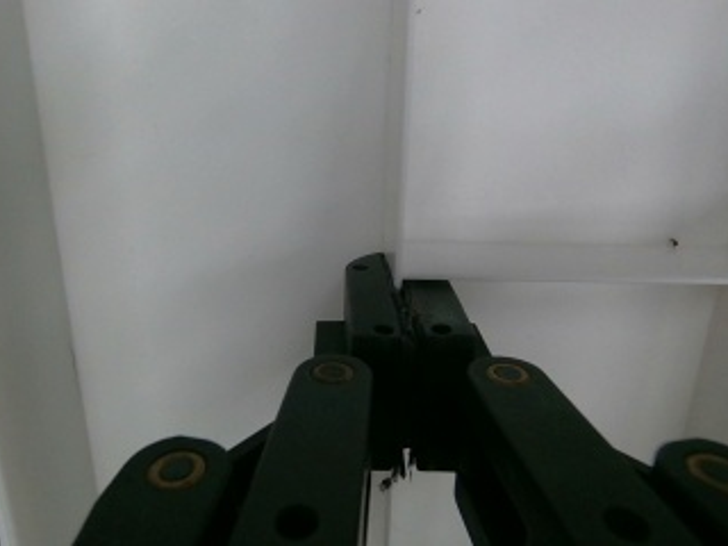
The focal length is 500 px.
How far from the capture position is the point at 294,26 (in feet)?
0.436

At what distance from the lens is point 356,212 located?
0.464 feet

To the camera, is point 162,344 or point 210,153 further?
point 162,344

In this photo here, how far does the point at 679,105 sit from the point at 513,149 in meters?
0.043

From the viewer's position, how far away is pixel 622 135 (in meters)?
0.132

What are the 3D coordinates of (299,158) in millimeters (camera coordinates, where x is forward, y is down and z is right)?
(133, -31, -18)

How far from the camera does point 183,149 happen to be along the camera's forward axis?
131 mm

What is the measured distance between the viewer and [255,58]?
12.2 cm

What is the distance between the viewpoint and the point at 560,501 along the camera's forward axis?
0.051 m

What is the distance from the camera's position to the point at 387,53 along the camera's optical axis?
12.1 centimetres

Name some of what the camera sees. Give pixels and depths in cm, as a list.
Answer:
- tray (208, 171): 13.5 cm

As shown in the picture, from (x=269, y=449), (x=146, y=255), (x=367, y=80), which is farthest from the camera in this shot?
(x=146, y=255)

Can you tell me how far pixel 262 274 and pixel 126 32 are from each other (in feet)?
0.238

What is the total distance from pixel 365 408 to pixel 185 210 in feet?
0.317

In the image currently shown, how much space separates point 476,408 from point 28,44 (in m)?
0.135

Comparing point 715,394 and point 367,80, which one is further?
point 715,394

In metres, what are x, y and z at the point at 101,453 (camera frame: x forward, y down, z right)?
(0.172, 0.064, -0.094)

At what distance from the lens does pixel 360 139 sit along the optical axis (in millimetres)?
131
